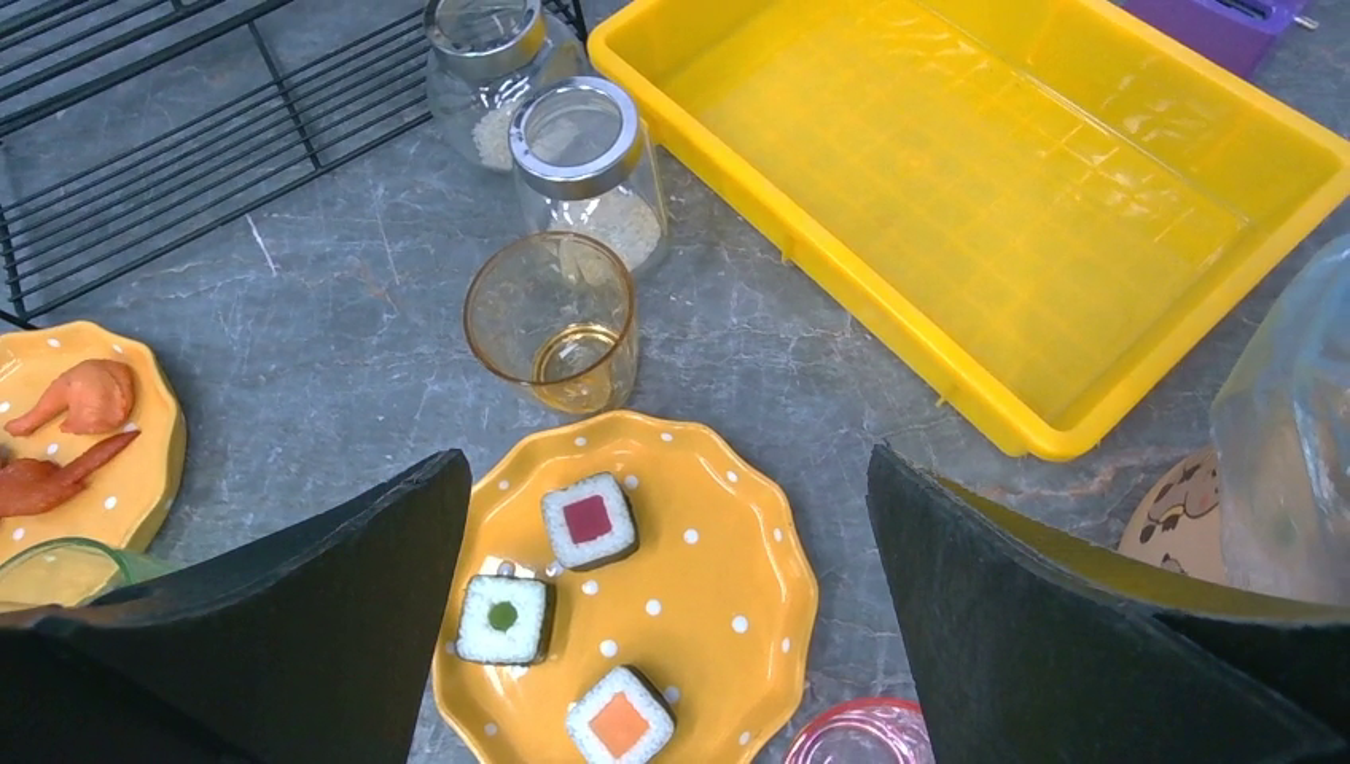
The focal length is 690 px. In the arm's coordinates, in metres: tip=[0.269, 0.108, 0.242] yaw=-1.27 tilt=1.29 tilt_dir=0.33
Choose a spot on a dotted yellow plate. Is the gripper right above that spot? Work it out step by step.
Dotted yellow plate: at (696, 611)
Where the gripper would land: (708, 587)
Gap right in the image ≈ -0.007 m
Gap up in the image ≈ -0.012 m
Image right, in the arm's axes = (cos(yaw), sin(yaw)) = (cos(-1.27), sin(-1.27)) = (0.296, -0.955)
Image up, in the arm's axes = (-sin(yaw), cos(yaw)) = (0.955, 0.296)
Move = gap right × image right + gap up × image up = -0.007 × (0.296, -0.955) + (-0.012) × (0.955, 0.296) = (-0.014, 0.003) m
New position = tip + move = (0.269, 0.108) + (-0.014, 0.003) = (0.255, 0.111) m
Length of the move = √((-0.014)² + 0.003²) = 0.014 m
Lined up (within 0.02 m)? 0.014 < 0.02, so yes
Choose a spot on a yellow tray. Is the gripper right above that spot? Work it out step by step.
Yellow tray: at (1038, 190)
Where the gripper would land: (708, 587)
Gap right in the image ≈ 0.214 m
Gap up in the image ≈ 0.239 m
Image right, in the arm's axes = (cos(yaw), sin(yaw)) = (cos(-1.27), sin(-1.27)) = (0.296, -0.955)
Image up, in the arm's axes = (-sin(yaw), cos(yaw)) = (0.955, 0.296)
Move = gap right × image right + gap up × image up = 0.214 × (0.296, -0.955) + 0.239 × (0.955, 0.296) = (0.292, -0.134) m
New position = tip + move = (0.269, 0.108) + (0.292, -0.134) = (0.561, -0.026) m
Length of the move = √(0.292² + (-0.134)²) = 0.321 m
Lined up (within 0.02 m)? 0.321 ≥ 0.02, so no
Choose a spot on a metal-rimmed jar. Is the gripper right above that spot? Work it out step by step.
Metal-rimmed jar: at (588, 179)
Where the gripper would land: (708, 587)
Gap right in the image ≈ -0.051 m
Gap up in the image ≈ 0.186 m
Image right, in the arm's axes = (cos(yaw), sin(yaw)) = (cos(-1.27), sin(-1.27)) = (0.296, -0.955)
Image up, in the arm's axes = (-sin(yaw), cos(yaw)) = (0.955, 0.296)
Move = gap right × image right + gap up × image up = -0.051 × (0.296, -0.955) + 0.186 × (0.955, 0.296) = (0.163, 0.104) m
New position = tip + move = (0.269, 0.108) + (0.163, 0.104) = (0.432, 0.212) m
Length of the move = √(0.163² + 0.104²) = 0.193 m
Lined up (within 0.02 m)? 0.193 ≥ 0.02, so no
